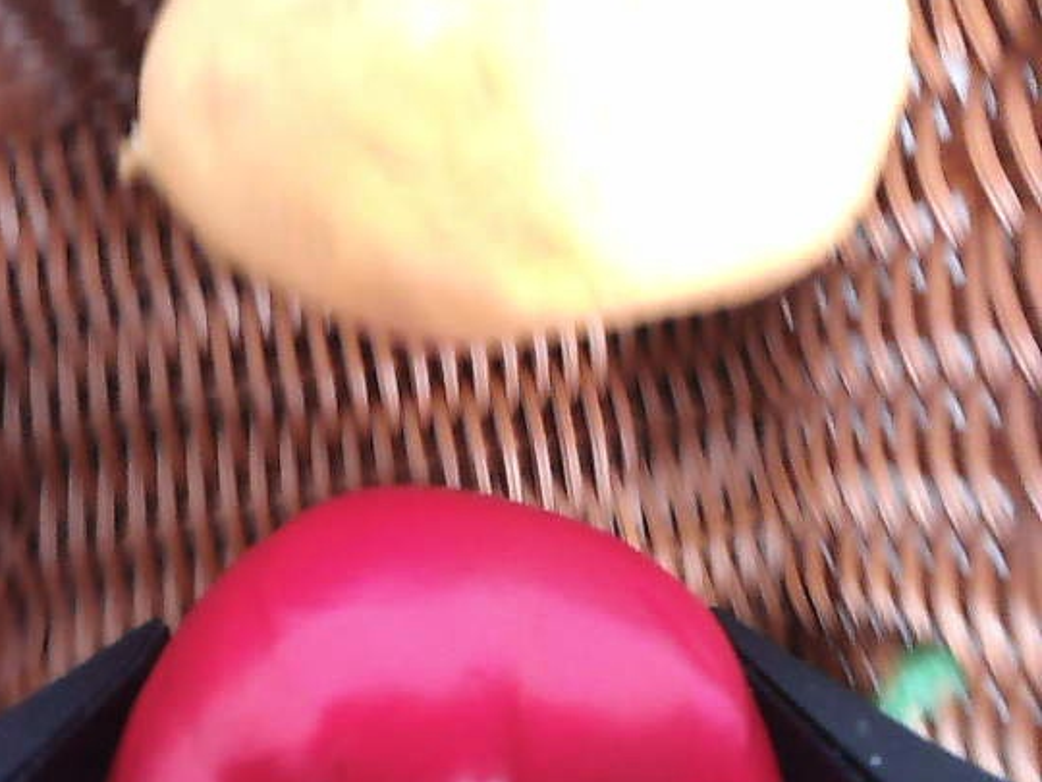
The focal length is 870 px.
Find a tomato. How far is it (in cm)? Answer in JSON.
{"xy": [466, 665], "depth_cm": 7.9}
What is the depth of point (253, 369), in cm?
15.0
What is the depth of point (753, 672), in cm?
10.1
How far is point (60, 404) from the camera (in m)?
0.151
